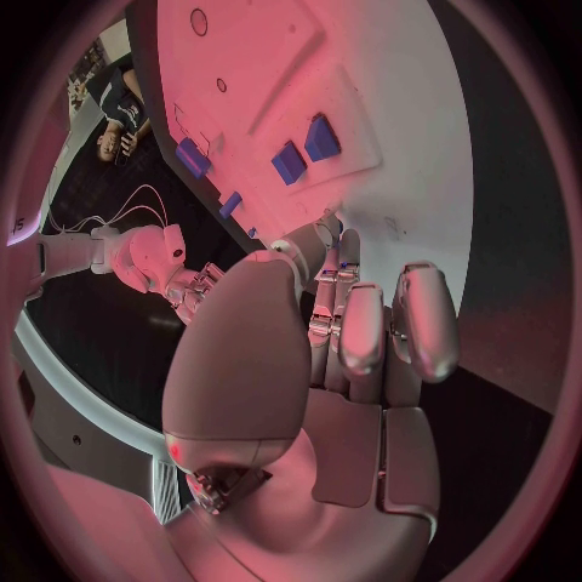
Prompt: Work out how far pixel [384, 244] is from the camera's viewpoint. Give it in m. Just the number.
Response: 0.131

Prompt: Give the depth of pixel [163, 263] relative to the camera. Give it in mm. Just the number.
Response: 255

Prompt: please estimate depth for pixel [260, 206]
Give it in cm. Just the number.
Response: 23.6

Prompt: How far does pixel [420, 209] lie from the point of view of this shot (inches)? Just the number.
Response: 3.3

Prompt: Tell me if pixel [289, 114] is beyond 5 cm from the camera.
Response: Yes.

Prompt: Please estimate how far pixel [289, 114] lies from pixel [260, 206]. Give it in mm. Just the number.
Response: 155

